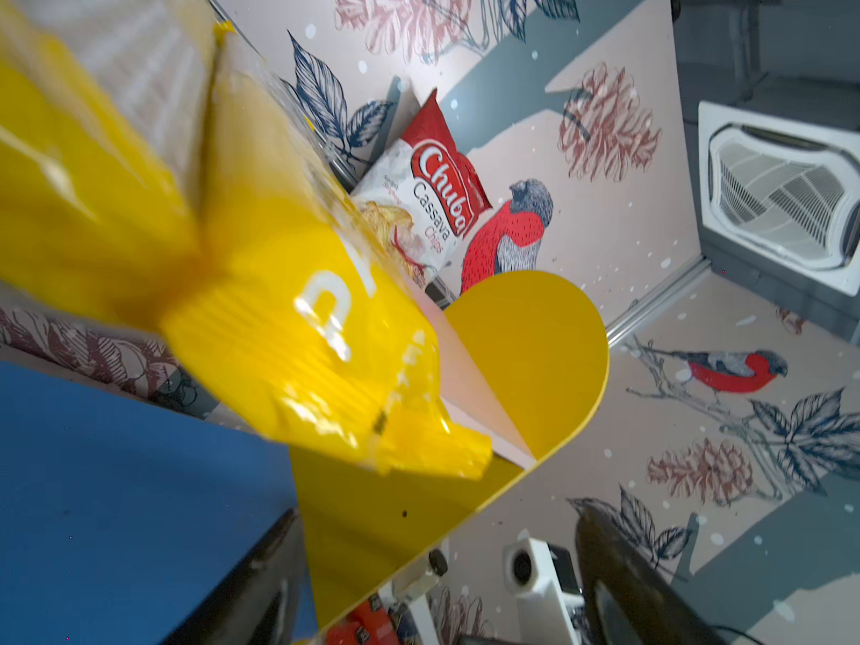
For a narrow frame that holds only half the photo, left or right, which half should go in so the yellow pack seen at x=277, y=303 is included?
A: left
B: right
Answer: A: left
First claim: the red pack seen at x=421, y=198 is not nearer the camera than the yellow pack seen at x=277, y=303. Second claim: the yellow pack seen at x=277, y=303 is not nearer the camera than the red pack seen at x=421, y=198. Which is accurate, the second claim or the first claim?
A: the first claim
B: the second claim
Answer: A: the first claim
